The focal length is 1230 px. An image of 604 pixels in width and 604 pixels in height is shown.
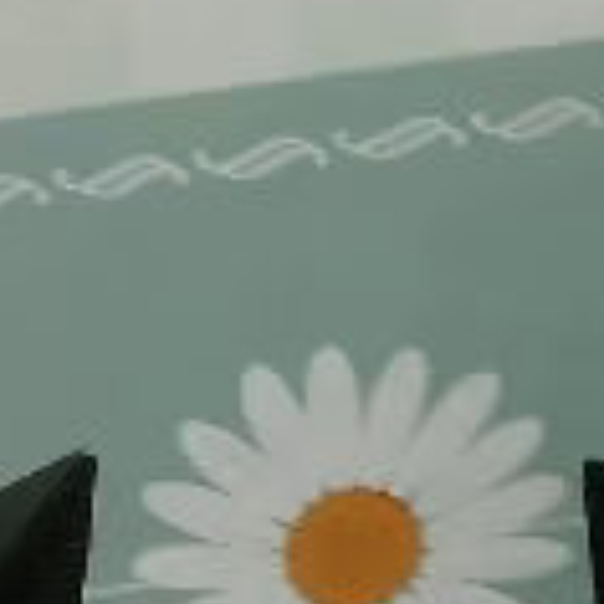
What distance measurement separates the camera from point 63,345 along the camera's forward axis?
12.39 inches

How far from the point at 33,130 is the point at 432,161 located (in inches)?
3.85

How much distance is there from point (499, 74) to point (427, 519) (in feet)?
0.393

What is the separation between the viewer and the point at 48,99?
299mm

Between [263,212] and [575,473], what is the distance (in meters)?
0.111

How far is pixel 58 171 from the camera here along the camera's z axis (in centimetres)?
30.4

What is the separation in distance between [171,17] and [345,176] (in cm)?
5.7

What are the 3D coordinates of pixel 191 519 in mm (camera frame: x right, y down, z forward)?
(-29, 58, 328)

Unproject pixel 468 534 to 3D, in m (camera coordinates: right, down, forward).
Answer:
(0.045, 0.064, 0.334)

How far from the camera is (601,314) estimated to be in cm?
32.0

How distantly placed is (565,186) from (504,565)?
106 mm

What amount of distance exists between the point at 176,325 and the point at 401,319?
0.058m

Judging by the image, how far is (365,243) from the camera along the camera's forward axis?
312mm

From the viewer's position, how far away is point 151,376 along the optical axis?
0.318 meters

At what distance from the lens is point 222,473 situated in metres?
0.325

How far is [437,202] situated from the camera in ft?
1.016

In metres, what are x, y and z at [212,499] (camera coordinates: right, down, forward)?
(-0.024, 0.052, 0.327)

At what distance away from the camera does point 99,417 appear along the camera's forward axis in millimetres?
320
